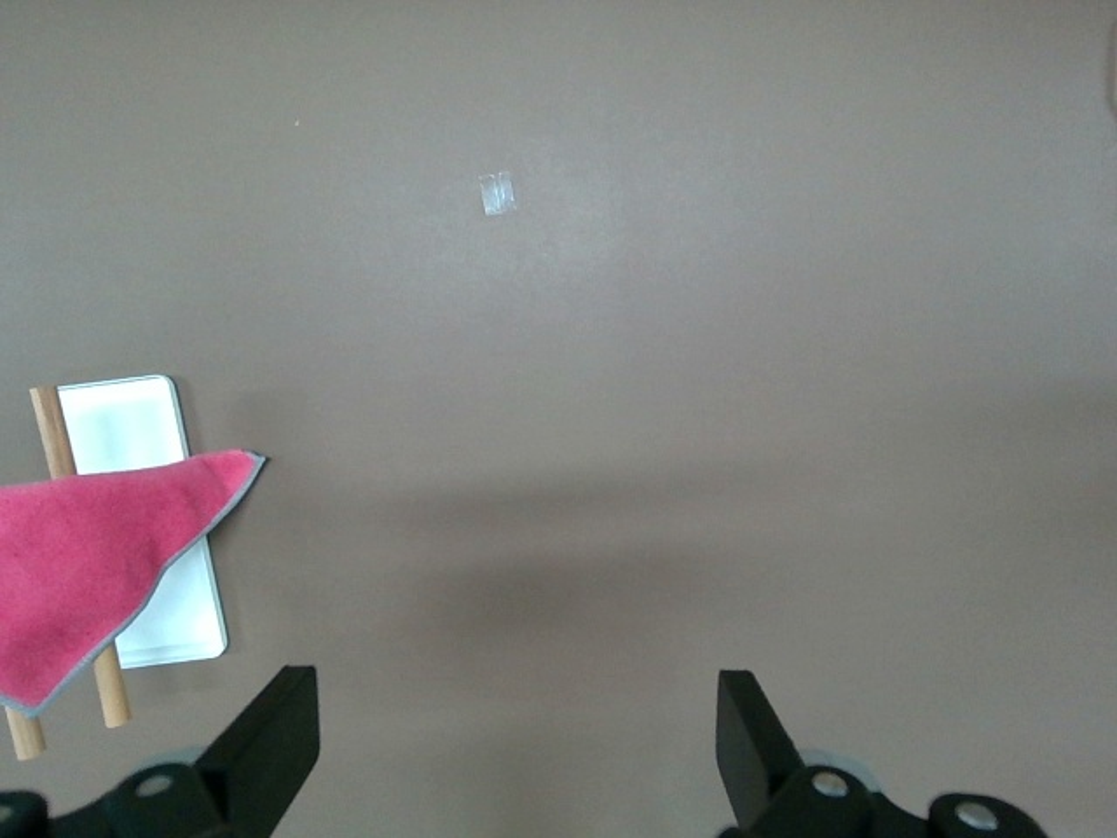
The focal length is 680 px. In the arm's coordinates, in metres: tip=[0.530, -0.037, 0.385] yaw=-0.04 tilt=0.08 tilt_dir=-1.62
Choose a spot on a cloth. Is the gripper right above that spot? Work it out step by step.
Cloth: pixel (91, 542)
Going straight down, the gripper lands at: (551, 424)
Offset right in the picture ≈ -0.308 m
Offset up in the picture ≈ -0.057 m
Picture right, in the arm's axes = (cos(yaw), sin(yaw)) = (cos(-0.04), sin(-0.04)) = (0.999, -0.040)
Picture up, in the arm's axes = (-sin(yaw), cos(yaw)) = (0.040, 0.999)
Move = offset right × picture right + offset up × picture up = -0.308 × (0.999, -0.040) + (-0.057) × (0.040, 0.999) = (-0.310, -0.045) m
Target = tip + move = (0.530, -0.037) + (-0.310, -0.045) = (0.220, -0.082) m
Length of the move = √((-0.310)² + (-0.045)²) = 0.313 m
Lined up (within 0.02 m)? 0.313 ≥ 0.02, so no
